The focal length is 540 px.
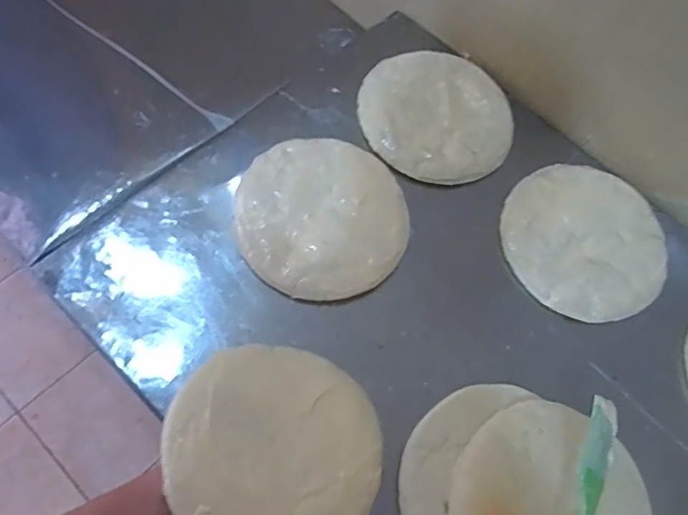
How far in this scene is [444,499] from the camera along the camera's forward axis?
0.511 m

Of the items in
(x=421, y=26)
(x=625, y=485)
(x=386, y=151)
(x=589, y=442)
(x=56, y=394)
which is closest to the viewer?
(x=589, y=442)

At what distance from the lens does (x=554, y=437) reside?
0.527m

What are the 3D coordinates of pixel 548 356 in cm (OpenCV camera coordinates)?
(23.3, 11.2, 61.5)

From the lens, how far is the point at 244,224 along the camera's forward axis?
1.984 feet

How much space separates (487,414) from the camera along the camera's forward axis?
553 millimetres

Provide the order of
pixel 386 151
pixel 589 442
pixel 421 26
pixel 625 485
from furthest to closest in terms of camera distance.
pixel 421 26 → pixel 386 151 → pixel 625 485 → pixel 589 442

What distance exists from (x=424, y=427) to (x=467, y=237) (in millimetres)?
235

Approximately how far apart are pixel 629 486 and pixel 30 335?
4.291 feet

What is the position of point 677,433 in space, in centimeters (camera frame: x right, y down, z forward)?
(35.9, 19.0, 58.0)

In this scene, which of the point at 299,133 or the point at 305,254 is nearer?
the point at 305,254

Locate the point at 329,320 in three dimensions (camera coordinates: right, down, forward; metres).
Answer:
(-0.016, 0.070, 0.595)

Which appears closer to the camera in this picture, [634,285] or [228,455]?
[228,455]

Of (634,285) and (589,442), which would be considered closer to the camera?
(589,442)

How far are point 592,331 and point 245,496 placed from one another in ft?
1.420

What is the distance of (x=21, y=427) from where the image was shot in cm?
123.0

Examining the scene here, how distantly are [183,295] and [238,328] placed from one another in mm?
69

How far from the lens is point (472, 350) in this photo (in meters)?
0.591

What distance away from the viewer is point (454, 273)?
63.3 centimetres

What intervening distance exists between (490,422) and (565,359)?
0.137 meters

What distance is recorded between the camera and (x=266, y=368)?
0.506 meters

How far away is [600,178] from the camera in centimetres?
70.1

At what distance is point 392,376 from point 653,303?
0.332 metres
